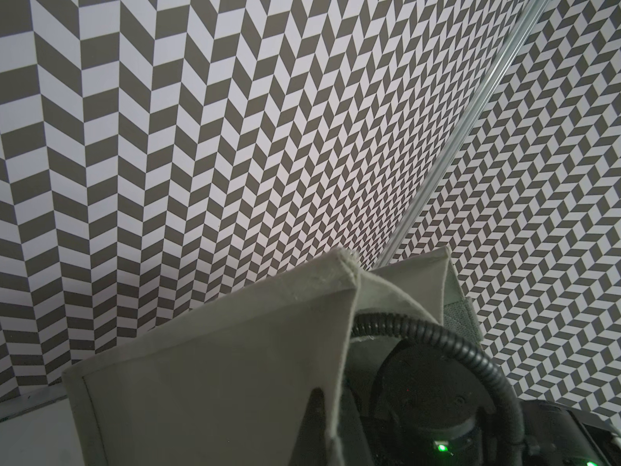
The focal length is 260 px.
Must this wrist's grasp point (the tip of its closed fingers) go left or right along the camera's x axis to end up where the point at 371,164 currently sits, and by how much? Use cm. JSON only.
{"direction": "right", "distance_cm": 12.9}

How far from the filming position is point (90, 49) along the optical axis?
0.22 m

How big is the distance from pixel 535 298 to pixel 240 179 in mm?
721

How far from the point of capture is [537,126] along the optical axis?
0.60 meters

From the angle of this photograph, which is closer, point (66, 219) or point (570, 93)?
point (66, 219)

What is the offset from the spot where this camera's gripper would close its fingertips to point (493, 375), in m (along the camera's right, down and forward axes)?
(0.071, -0.003, 0.006)

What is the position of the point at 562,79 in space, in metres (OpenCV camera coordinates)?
(0.533, -0.307, 0.566)

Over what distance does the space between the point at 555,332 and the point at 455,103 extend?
0.56 meters

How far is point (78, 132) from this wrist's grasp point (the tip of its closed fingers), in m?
0.29

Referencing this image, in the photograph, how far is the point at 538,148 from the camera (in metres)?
0.60

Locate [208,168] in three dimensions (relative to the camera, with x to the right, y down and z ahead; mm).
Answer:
(-128, -75, 332)

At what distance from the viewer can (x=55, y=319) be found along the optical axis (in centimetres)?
30.8

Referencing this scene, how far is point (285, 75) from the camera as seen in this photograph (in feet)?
1.09

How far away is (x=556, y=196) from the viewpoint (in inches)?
22.95

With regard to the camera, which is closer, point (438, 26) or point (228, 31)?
point (228, 31)

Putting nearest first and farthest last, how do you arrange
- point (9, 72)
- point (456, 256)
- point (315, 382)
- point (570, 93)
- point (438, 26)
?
point (315, 382)
point (9, 72)
point (438, 26)
point (570, 93)
point (456, 256)

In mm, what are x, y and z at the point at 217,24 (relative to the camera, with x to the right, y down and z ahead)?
(-89, -186, 261)

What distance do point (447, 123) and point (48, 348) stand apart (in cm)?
84.5

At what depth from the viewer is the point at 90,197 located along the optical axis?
268mm

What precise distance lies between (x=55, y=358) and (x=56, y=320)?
0.215 feet

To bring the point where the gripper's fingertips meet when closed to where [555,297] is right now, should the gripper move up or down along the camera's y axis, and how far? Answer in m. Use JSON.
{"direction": "down", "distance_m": 0.084}

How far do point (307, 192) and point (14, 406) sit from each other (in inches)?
19.03

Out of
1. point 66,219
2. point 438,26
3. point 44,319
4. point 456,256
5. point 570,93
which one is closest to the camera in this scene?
point 66,219

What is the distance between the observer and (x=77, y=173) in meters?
0.25

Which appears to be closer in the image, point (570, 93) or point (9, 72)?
point (9, 72)

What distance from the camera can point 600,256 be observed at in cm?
54.4

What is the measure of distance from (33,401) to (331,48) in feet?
1.89
